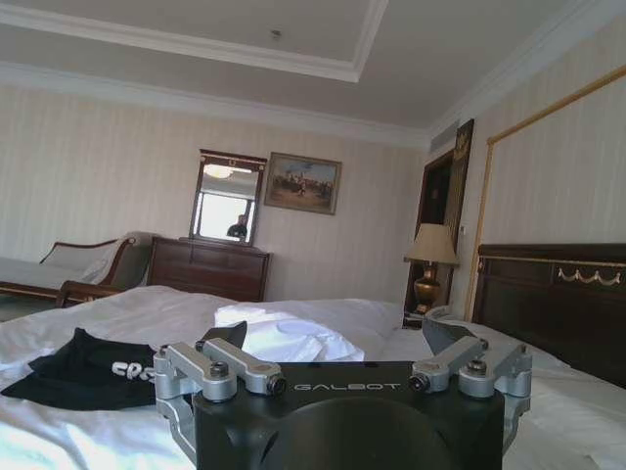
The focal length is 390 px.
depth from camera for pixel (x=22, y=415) 2.3 feet.
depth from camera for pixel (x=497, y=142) 8.8 feet.
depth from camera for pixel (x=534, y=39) 7.6 feet.
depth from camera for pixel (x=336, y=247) 13.8 feet.
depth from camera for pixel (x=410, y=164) 14.0 feet.
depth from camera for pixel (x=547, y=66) 7.3 feet.
